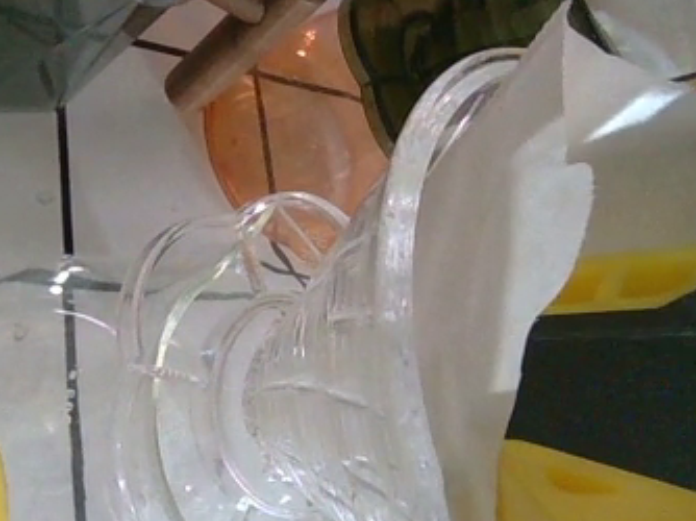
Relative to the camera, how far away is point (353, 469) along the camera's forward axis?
11.9cm

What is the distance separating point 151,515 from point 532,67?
0.220 metres

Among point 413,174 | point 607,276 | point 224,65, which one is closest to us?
point 413,174

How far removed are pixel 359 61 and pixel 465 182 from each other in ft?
0.581

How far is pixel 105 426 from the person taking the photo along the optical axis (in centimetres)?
27.4

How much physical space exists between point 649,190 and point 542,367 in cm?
4.1

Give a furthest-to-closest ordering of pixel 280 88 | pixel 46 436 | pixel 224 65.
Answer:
pixel 280 88, pixel 224 65, pixel 46 436

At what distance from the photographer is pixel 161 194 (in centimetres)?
31.2

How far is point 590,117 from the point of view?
0.458 feet

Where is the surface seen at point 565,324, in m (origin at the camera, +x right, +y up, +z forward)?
(0.030, -0.008, 0.122)

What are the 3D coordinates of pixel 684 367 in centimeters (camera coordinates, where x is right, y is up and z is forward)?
(4.2, -1.3, 11.3)

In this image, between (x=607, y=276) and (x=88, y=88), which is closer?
(x=607, y=276)

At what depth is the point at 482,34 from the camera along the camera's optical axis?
0.255 m

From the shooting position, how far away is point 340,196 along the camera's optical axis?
1.258 ft

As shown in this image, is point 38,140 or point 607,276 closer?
point 607,276

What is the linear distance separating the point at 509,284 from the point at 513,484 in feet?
0.068

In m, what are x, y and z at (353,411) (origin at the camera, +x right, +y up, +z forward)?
(0.000, -0.020, 0.112)

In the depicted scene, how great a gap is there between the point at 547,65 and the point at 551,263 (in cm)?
2.8

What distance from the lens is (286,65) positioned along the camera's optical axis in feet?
1.236

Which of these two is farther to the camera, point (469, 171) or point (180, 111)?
point (180, 111)

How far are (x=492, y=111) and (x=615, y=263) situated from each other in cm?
4.1

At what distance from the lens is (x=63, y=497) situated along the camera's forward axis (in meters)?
0.258

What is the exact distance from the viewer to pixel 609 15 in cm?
21.8
